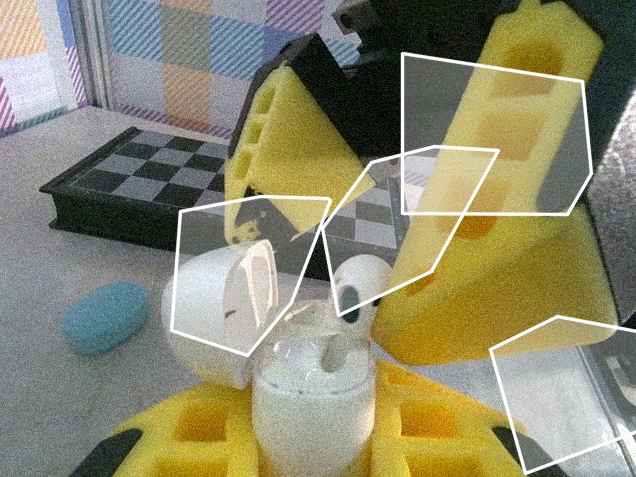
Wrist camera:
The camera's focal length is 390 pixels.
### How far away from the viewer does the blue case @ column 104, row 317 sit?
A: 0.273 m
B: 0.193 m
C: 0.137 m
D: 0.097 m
A: 0.273 m

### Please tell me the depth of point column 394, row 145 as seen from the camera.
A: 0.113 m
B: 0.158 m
B: 0.158 m

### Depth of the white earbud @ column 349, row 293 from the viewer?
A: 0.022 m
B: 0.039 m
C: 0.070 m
C: 0.070 m

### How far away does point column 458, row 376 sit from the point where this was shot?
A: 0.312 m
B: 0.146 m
A: 0.312 m

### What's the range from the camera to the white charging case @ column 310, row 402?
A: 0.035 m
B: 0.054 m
B: 0.054 m

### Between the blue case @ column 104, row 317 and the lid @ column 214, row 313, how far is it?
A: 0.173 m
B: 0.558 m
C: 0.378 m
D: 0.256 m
D: 0.256 m

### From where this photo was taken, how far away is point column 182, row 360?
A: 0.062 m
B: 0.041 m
A: 0.062 m

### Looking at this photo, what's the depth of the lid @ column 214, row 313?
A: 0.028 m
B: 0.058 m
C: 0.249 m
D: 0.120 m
B: 0.058 m

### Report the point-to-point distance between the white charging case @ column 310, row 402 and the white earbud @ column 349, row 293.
0.022 m

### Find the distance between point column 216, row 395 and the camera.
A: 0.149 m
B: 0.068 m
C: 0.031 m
B: 0.068 m

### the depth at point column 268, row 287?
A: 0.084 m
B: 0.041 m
A: 0.084 m

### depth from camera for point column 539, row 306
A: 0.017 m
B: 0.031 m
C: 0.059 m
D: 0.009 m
C: 0.059 m

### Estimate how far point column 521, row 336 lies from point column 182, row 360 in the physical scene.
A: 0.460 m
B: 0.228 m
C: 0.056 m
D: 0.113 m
C: 0.056 m

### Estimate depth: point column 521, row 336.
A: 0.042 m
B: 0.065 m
B: 0.065 m

